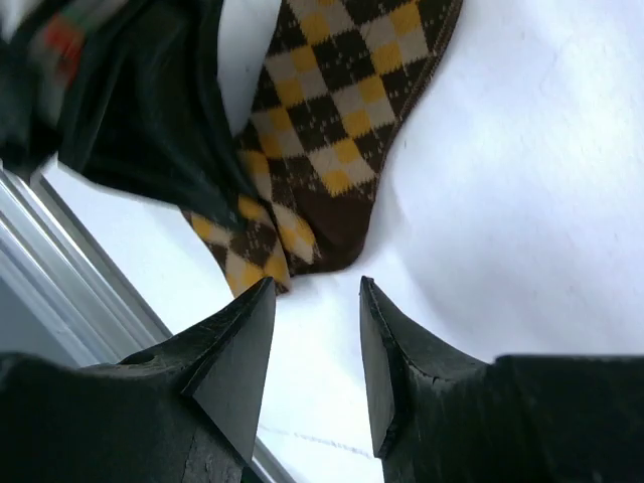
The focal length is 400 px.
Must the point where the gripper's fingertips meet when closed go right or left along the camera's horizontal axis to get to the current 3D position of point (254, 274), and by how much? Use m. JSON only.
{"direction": "left", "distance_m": 0.036}

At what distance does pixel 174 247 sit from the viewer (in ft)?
0.874

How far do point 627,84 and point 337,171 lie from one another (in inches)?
5.32

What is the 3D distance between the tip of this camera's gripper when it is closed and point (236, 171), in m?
0.077

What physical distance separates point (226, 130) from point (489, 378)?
0.553 ft

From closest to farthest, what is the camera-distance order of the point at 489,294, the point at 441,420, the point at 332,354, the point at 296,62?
the point at 441,420 → the point at 296,62 → the point at 489,294 → the point at 332,354

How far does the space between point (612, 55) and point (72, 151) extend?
9.05 inches

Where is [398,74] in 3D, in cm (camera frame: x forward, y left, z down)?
(18.5, -3.2, -7.7)

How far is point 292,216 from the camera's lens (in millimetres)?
216

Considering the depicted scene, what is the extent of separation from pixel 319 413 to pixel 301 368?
0.129 ft

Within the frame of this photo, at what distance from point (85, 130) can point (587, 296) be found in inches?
9.59

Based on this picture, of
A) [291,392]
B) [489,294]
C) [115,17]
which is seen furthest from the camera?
[291,392]

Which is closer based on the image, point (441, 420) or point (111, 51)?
point (441, 420)

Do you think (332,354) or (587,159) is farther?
(332,354)

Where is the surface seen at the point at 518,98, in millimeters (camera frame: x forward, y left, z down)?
(184, -88, -66)

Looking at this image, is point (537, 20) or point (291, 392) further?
point (291, 392)

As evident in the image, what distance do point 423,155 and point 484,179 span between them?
0.033 meters

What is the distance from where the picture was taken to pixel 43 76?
0.114 m

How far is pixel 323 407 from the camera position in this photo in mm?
282

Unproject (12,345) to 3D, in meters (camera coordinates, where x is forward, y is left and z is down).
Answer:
(0.348, 0.283, 0.094)

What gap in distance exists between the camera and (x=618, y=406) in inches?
1.24

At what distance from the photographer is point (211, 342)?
87 millimetres

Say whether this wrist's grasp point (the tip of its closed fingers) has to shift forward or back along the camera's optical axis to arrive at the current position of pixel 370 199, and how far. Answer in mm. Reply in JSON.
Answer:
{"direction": "forward", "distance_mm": 59}

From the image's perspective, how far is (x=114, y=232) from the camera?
0.276m

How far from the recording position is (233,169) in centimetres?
18.9

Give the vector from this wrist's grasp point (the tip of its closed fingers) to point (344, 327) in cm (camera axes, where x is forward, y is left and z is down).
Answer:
(10.4, -1.5, 3.8)

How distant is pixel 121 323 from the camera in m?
0.303
